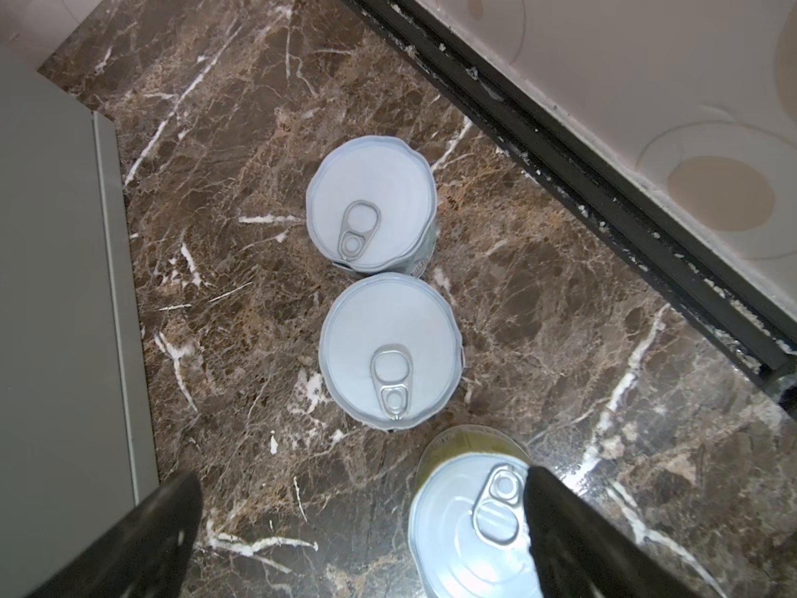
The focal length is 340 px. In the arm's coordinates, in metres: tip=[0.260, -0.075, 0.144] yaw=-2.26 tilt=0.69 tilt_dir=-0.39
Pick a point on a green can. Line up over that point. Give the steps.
Green can: at (467, 522)
Going straight down, the gripper lands at: (394, 434)
Gap right in the picture ≈ 0.033 m
Gap up in the picture ≈ -0.037 m
Picture right, in the arm's axes = (cos(yaw), sin(yaw)) = (cos(-2.26), sin(-2.26)) = (-0.636, -0.772)
Picture up, in the arm's axes = (-sin(yaw), cos(yaw)) = (0.772, -0.636)
Move = gap right × picture right + gap up × picture up = 0.033 × (-0.636, -0.772) + (-0.037) × (0.772, -0.636) = (-0.050, -0.002) m
Target = tip + move = (0.260, -0.075) + (-0.050, -0.002) = (0.210, -0.077) m
Length of the move = √((-0.050)² + (-0.002)²) = 0.050 m
Lined up before moving (within 0.02 m)? 0.050 ≥ 0.02, so no
